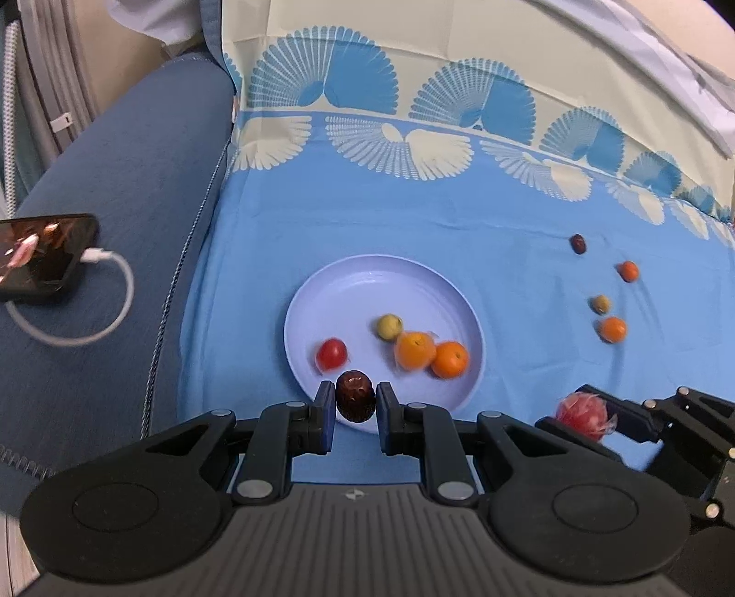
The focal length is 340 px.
The width across the larger orange at [414, 351] works out to 1.5in.
Taking depth into account, the yellow-green fruit at [389, 326] and the larger orange at [414, 351] are 1.5in apart.
